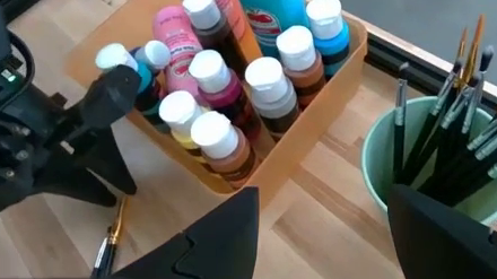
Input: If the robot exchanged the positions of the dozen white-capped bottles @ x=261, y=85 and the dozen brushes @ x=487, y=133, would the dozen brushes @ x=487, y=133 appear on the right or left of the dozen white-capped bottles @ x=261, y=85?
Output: left
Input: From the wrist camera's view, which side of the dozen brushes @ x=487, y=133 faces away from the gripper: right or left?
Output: right
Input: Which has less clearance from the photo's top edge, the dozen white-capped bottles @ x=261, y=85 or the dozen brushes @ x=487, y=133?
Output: the dozen white-capped bottles
